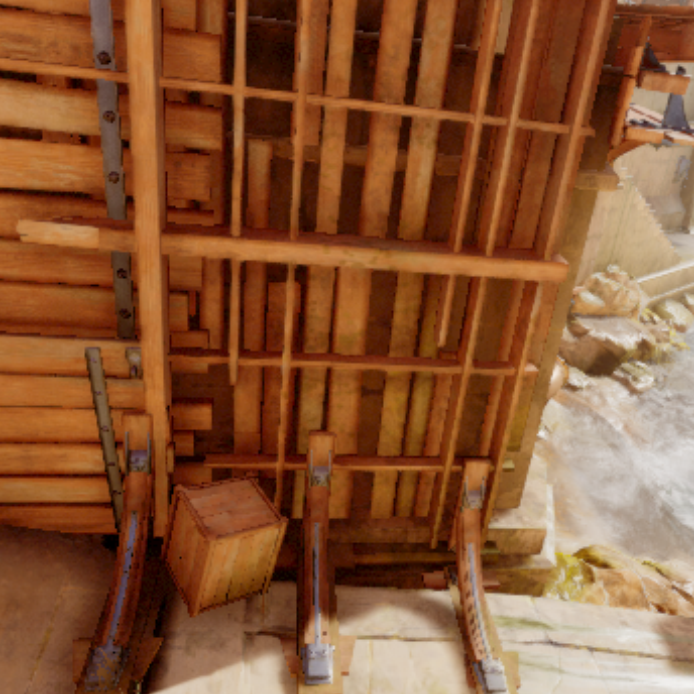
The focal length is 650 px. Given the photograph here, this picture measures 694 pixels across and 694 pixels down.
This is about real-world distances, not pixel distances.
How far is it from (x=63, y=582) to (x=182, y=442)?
117cm

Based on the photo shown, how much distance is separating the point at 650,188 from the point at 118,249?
70.6 feet

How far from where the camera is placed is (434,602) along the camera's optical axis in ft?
16.7

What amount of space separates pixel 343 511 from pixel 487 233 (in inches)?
103

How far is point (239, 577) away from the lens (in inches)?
177

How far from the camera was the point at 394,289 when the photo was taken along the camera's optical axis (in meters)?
4.71

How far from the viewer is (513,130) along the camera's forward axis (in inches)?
155

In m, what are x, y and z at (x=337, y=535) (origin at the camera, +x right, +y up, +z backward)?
(-0.06, -1.55, -5.35)

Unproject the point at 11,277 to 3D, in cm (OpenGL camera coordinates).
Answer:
(-213, 45, -431)

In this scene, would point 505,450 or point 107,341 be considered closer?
point 107,341

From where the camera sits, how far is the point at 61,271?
4.32 metres

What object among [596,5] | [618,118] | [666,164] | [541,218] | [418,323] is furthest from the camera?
[666,164]

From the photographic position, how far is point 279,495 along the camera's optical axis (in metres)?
5.02

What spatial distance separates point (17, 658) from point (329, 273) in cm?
302

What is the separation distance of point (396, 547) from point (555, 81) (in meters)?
3.74

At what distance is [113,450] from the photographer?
15.1 feet

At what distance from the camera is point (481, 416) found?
526 centimetres

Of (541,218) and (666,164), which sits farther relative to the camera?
(666,164)

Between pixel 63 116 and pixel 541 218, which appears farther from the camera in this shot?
pixel 541 218

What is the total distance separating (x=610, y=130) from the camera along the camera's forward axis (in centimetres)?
426

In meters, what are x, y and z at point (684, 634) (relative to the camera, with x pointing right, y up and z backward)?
(2.96, -2.50, -5.44)

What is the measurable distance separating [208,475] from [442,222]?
262 centimetres

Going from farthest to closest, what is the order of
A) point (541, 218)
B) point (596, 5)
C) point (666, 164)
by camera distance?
point (666, 164)
point (541, 218)
point (596, 5)
